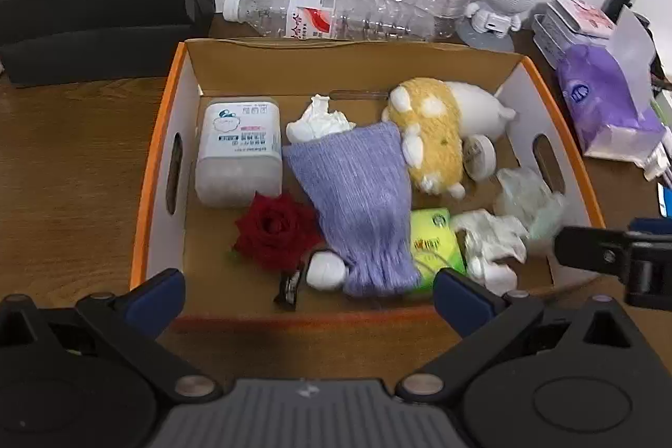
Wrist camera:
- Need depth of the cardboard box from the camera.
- About 28.3 centimeters.
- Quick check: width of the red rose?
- About 5.0 centimeters.
